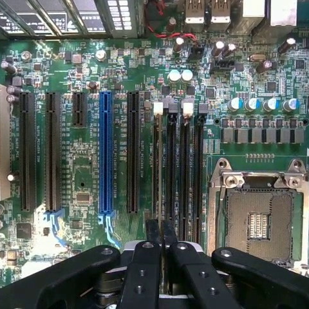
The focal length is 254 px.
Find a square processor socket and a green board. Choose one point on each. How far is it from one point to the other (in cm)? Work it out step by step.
Square processor socket: at (260, 218), depth ≈ 19.0 cm
Green board: at (87, 212), depth ≈ 19.6 cm
Offset across the image ≈ 13.2 cm
Depth offset = 19.6 - 19.0 = 0.6 cm
Distance = sqrt(offset across the image^2 + depth offset^2) = sqrt(13.2^2 + 0.6^2) = 13.2 cm
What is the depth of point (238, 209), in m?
0.190
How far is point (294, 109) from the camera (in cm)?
18.8
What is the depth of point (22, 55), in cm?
19.3
